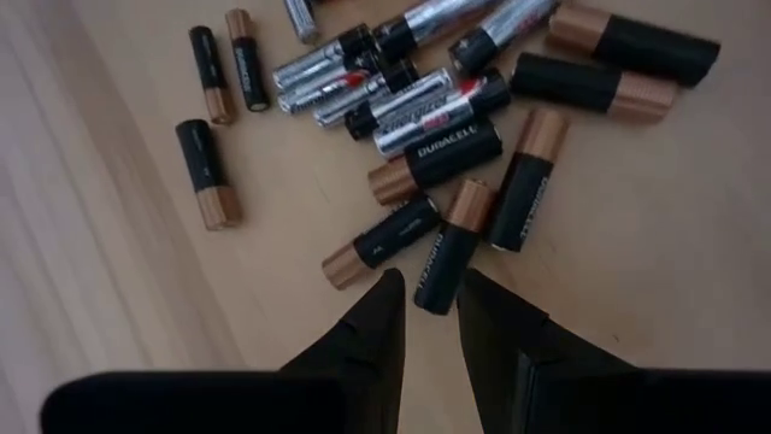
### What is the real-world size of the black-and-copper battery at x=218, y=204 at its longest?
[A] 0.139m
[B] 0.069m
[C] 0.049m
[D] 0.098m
[C]

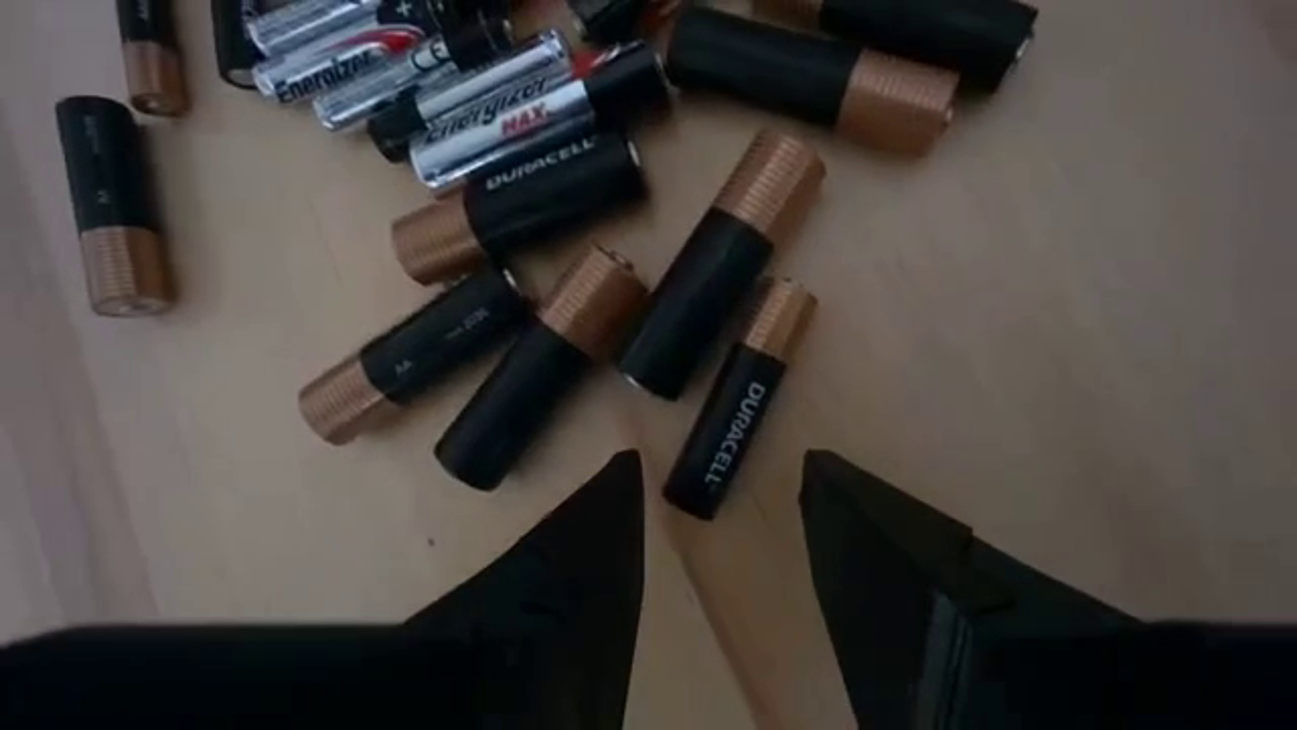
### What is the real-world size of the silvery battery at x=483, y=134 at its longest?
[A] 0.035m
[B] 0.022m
[A]

